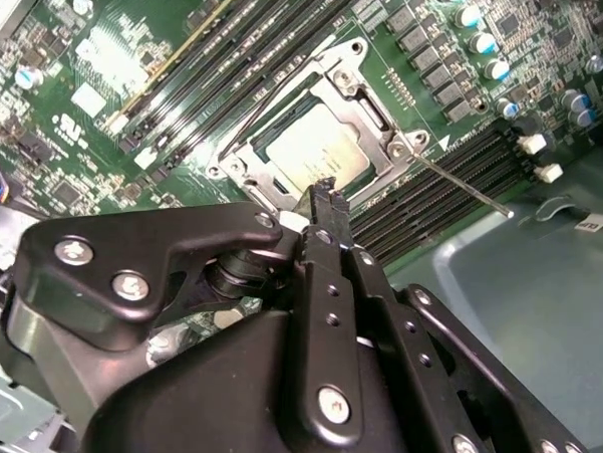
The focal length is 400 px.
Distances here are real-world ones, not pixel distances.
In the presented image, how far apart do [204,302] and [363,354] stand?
0.043 m

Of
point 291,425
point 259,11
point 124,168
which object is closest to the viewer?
point 291,425

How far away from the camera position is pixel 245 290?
112mm

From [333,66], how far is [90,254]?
0.485ft

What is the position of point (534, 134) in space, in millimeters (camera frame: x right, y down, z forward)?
(110, -44, 190)

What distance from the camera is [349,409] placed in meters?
0.066

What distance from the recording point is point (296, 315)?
8.6cm

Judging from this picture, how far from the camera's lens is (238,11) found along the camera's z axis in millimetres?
173

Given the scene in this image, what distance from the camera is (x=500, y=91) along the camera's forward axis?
0.195 m

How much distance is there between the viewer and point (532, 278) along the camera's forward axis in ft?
0.614

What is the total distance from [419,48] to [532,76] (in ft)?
0.190

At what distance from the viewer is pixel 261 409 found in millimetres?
66

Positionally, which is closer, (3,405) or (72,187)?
(3,405)

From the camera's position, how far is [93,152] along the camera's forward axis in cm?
20.7

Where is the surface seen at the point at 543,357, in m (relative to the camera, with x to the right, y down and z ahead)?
(0.097, 0.052, 0.160)

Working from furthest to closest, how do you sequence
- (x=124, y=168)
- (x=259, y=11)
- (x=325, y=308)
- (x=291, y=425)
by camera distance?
(x=124, y=168) → (x=259, y=11) → (x=325, y=308) → (x=291, y=425)

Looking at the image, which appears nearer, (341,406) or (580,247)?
(341,406)

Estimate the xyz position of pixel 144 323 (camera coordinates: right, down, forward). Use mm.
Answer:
(-27, 17, 69)

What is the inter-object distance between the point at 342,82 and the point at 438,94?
0.046 m

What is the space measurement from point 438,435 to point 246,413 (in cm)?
3.3

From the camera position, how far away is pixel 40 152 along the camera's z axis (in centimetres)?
20.7

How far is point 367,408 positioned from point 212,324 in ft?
0.685
